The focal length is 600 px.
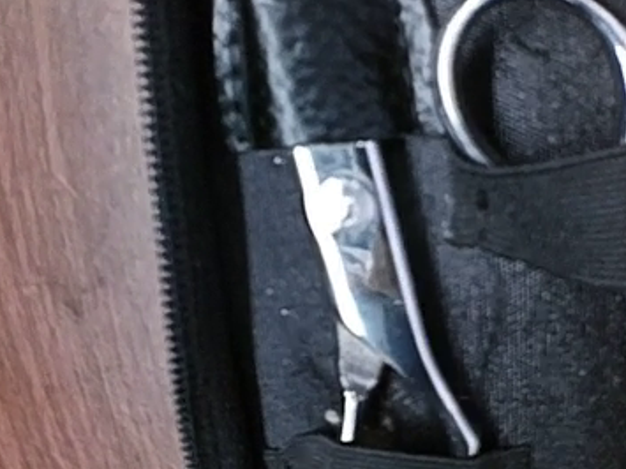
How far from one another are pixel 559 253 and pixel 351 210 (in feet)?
0.092

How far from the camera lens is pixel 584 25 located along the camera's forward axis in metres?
0.067

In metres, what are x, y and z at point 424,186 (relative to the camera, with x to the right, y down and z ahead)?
(0.015, -0.006, 0.078)

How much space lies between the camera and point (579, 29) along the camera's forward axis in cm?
6.7

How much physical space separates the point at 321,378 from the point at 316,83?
0.043 metres

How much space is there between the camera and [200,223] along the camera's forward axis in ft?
0.293

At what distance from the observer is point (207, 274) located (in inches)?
3.58

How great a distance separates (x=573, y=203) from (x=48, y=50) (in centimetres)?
8.9

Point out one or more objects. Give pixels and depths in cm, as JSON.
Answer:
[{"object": "elastic strap", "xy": [609, 207], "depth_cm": 6.5}]

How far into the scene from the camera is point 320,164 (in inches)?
3.16

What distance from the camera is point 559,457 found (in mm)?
81

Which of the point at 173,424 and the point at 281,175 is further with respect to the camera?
the point at 173,424

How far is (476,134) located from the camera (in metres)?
0.072

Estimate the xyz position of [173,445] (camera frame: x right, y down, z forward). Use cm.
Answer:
(-2.8, 4.0, 10.9)

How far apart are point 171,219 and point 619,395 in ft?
0.231

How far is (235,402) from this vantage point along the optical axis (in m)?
0.096

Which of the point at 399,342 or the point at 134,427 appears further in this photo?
the point at 134,427
